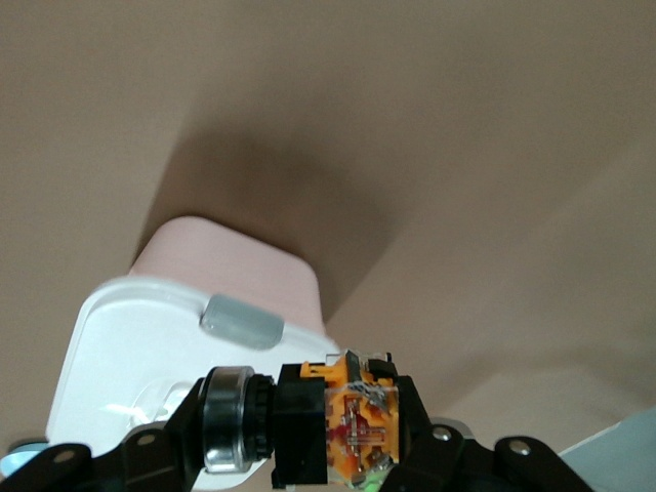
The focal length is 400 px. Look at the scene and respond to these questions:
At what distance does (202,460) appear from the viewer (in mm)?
132

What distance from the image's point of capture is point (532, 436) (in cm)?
76.6

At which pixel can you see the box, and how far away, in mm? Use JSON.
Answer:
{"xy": [154, 338], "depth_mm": 330}

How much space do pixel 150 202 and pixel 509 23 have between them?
38.7 cm

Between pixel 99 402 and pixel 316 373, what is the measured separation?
345mm

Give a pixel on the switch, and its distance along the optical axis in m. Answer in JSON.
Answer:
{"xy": [328, 420], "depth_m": 0.128}

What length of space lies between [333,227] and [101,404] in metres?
0.298

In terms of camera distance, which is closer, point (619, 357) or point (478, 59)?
point (478, 59)

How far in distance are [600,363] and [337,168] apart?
0.542 m

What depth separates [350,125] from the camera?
382 millimetres

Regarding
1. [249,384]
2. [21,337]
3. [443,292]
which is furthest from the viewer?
[21,337]

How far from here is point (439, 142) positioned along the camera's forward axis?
39.5 cm

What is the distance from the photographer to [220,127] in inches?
14.99

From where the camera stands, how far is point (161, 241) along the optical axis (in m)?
0.390

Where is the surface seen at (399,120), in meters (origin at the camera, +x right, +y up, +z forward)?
(0.066, 0.122, 0.380)

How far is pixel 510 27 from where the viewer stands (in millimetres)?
332

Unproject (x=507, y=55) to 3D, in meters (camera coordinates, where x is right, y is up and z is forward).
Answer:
(0.156, 0.169, 0.346)

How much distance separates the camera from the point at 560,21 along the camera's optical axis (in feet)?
1.082

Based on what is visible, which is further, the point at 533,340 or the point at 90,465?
the point at 533,340
